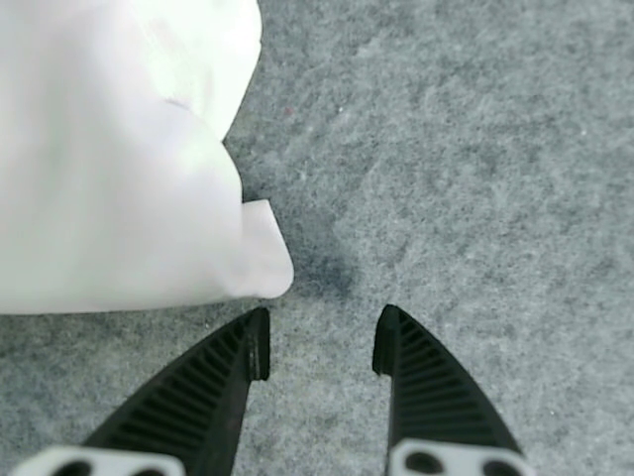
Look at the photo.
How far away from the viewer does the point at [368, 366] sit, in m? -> 0.146
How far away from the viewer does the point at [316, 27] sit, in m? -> 0.131
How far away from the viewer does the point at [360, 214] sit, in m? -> 0.139
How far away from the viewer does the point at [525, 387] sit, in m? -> 0.145
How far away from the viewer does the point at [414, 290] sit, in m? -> 0.142
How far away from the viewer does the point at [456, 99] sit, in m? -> 0.133
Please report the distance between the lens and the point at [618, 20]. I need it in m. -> 0.127
